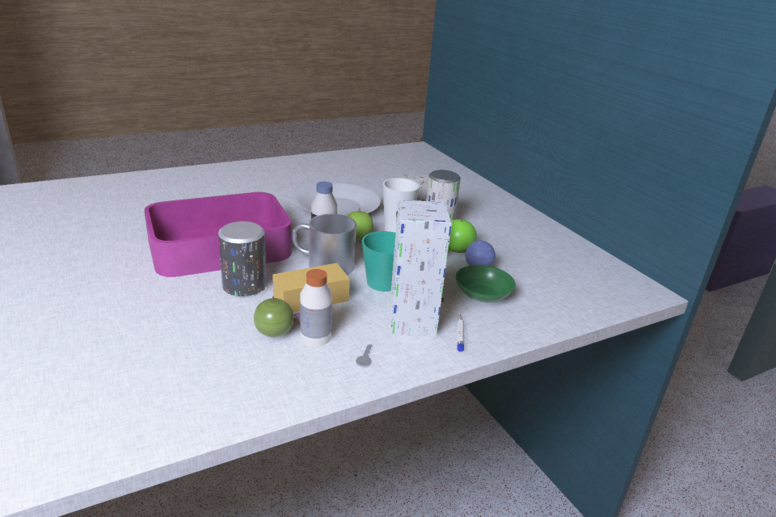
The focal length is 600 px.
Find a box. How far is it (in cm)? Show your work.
Position in the image: (419, 266)
Edges: (414, 335), (425, 201)
Span in the image = sqrt((425 - 414)**2 + (335 - 201)**2) = 134 px
Actual span ~ 21.1 cm
Distance from the camera = focal length * actual span / span in the image = 600 * 21.1 / 134 = 94.5 cm
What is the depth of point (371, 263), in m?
1.025
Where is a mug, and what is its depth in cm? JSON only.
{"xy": [329, 243], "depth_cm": 104.5}
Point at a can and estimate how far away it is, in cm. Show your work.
Position in the image: (242, 258)
Edges: (241, 221), (243, 296)
Span in the image = sqrt((243 - 241)**2 + (296 - 221)**2) = 75 px
Actual span ~ 12.5 cm
Distance from the camera = focal length * actual span / span in the image = 600 * 12.5 / 75 = 100.0 cm
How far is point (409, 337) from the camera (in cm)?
94.0
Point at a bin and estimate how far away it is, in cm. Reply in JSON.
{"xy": [208, 223], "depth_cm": 120.7}
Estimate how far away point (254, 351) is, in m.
0.883
